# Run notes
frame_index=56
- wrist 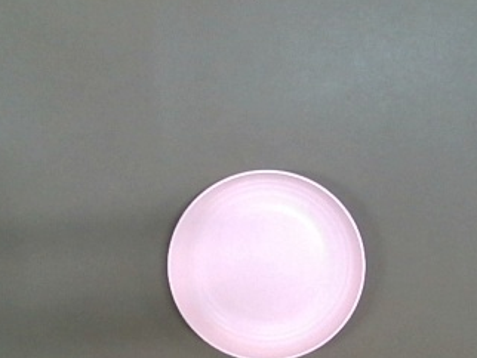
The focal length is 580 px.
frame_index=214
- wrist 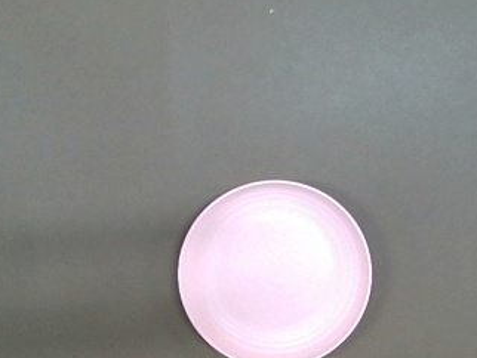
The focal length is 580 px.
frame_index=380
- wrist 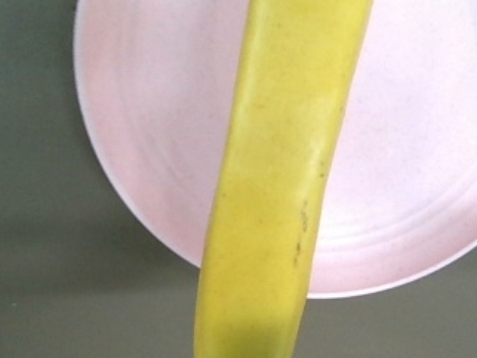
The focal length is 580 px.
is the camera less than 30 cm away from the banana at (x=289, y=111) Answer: yes
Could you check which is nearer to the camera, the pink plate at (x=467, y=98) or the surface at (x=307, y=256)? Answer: the surface at (x=307, y=256)
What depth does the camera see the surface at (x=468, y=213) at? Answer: 24.8 cm
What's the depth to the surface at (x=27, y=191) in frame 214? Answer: 61.6 cm
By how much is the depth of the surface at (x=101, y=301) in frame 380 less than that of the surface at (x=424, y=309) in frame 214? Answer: 29.8 cm
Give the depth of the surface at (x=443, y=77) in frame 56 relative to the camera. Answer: 56.4 cm
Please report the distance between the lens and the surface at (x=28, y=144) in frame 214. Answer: 61.3 cm
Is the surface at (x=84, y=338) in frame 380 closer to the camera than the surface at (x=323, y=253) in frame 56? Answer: yes
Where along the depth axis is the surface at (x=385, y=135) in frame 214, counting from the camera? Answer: 58.4 cm
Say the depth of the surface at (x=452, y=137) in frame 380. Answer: 24.3 cm
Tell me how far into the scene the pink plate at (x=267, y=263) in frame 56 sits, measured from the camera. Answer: 58.1 cm
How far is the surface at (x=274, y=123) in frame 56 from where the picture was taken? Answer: 58.0 cm
